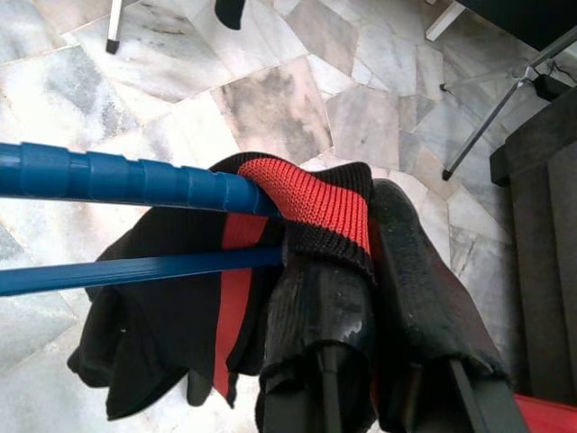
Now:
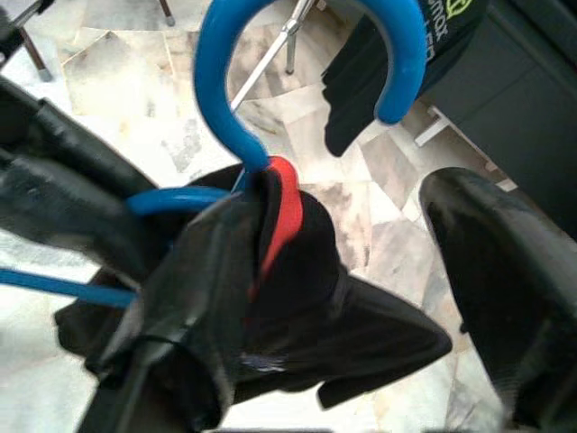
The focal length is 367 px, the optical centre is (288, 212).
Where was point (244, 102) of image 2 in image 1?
[129, 6]
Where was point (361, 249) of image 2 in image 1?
[320, 130]
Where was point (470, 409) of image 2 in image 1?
[470, 247]
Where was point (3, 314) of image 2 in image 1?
out of view
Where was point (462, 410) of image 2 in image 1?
[463, 250]
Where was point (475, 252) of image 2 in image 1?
on the gripper
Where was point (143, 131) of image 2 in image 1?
[21, 79]
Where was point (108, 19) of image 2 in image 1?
out of view
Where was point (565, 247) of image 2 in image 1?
on the gripper
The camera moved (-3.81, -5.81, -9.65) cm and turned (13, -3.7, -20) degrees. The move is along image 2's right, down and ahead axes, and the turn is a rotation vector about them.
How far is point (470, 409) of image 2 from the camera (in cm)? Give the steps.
Same point in image 1: (470, 247)
Lens distortion: small
With the camera's turn undone = (470, 247) rotated by (-13, 3.7, 20) degrees = (473, 408)
Parallax in x = 473 − 470 = 3 px, too small to triangulate
Estimated depth ≈ 113.3 cm
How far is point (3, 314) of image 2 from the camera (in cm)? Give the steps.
Same point in image 1: out of view, so can't triangulate
Estimated depth ≈ 74.5 cm
